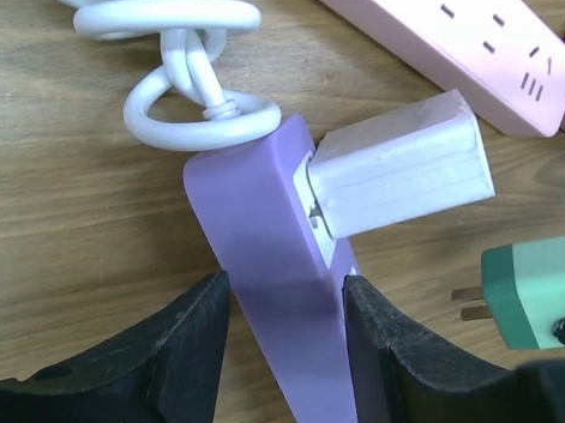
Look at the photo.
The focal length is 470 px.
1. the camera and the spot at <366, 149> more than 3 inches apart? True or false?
true
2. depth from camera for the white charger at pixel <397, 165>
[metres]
0.148 metres
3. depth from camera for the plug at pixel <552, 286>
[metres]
0.160 metres
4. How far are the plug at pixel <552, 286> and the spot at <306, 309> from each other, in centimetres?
8.8 centimetres
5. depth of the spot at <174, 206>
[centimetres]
18.0 centimetres
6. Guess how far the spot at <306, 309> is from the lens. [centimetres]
15.0 centimetres
